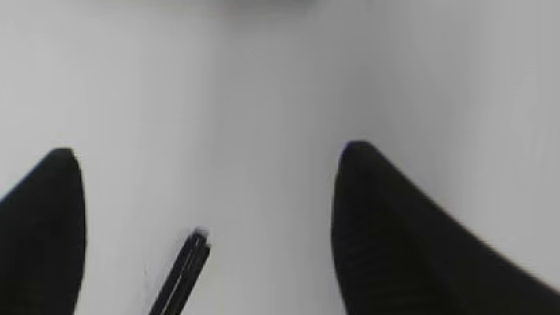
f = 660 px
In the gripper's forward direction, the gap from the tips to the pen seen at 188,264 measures 151 mm.
